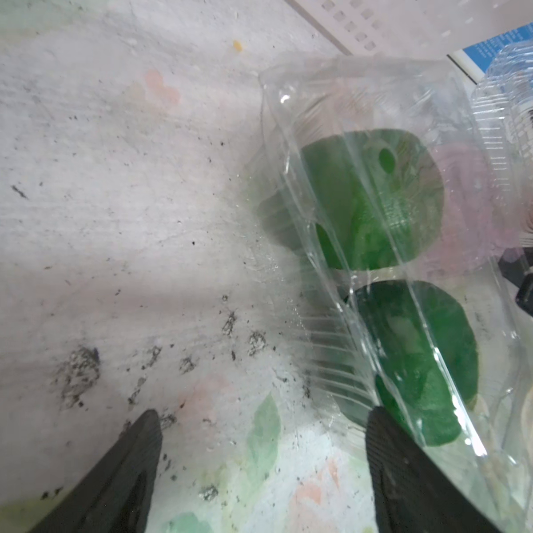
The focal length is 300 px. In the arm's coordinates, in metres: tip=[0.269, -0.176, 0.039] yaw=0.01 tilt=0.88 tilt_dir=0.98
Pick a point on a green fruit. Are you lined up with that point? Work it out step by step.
Green fruit: at (364, 239)
Where the gripper would land, going straight down: (220, 404)
Gap right in the picture ≈ 0.042 m
Gap up in the picture ≈ 0.062 m
Picture right, in the arm's axes = (cos(yaw), sin(yaw)) = (cos(0.01), sin(0.01)) = (1.000, 0.010)
Picture up, in the arm's axes = (-sin(yaw), cos(yaw)) = (-0.010, 1.000)
Move = gap right × picture right + gap up × picture up = 0.042 × (1.000, 0.010) + 0.062 × (-0.010, 1.000) = (0.041, 0.062) m
Target = tip + move = (0.269, -0.176) + (0.041, 0.062) = (0.310, -0.114) m
Length of the move = √(0.041² + 0.062²) = 0.074 m
Lined up (within 0.02 m)? 0.074 ≥ 0.02, so no
